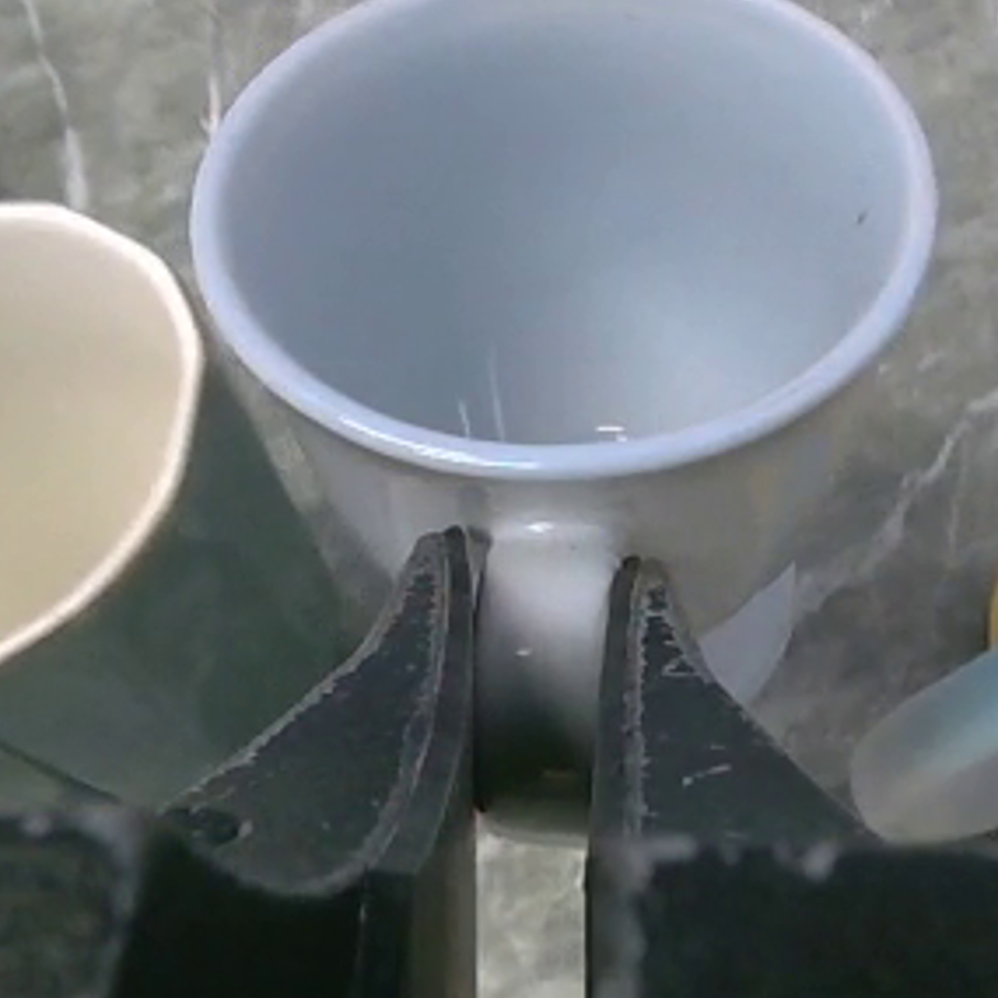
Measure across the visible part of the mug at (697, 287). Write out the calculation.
True span: about 7.9 cm
Edge pixels: (325, 495), (928, 159)
Apparent span = sqrt((928 - 325)^2 + (495 - 159)^2) = 690 px
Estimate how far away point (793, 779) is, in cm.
8.5
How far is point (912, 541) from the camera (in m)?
0.29
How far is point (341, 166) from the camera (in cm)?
17.8
